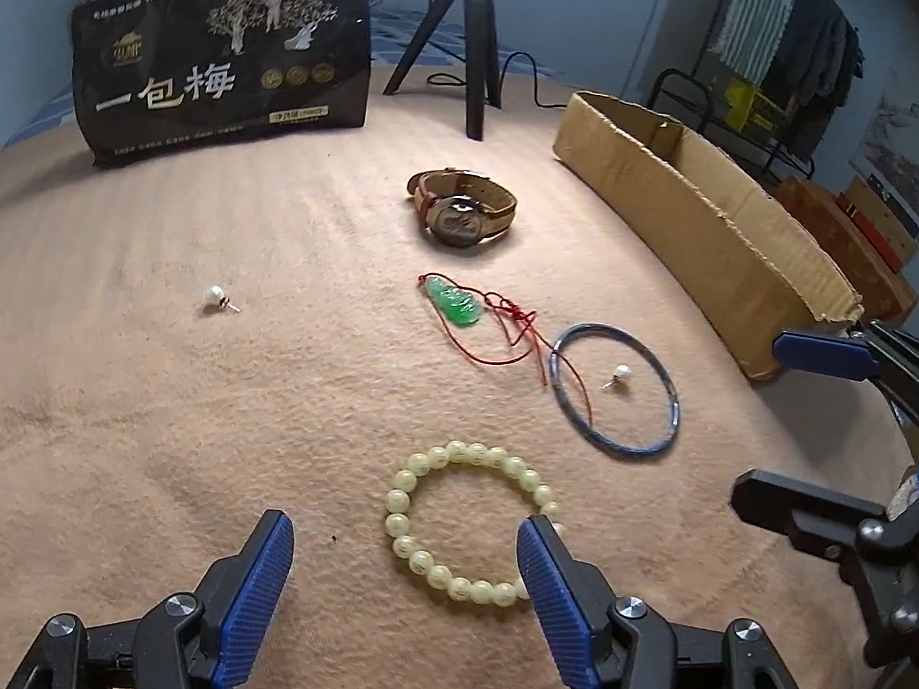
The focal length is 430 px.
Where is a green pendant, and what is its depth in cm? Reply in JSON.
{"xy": [456, 301], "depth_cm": 19.0}
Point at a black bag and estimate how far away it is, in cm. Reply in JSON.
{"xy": [220, 63], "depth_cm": 22.6}
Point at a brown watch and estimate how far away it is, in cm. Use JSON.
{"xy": [462, 206], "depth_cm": 20.9}
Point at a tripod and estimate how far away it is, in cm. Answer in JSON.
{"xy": [473, 49], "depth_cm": 27.6}
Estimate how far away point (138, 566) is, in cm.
11.9
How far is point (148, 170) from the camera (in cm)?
24.5
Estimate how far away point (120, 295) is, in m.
0.178
